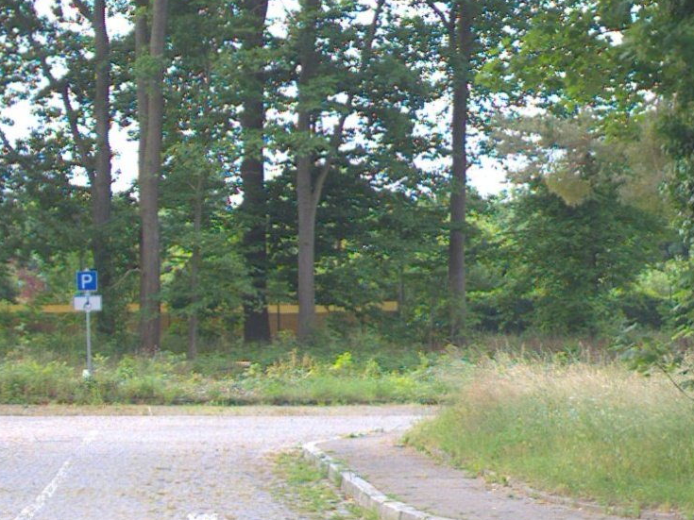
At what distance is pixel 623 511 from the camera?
25970 millimetres

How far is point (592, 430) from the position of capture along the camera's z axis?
1208 inches

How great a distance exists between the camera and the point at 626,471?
2733 cm

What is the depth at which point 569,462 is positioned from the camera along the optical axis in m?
29.5
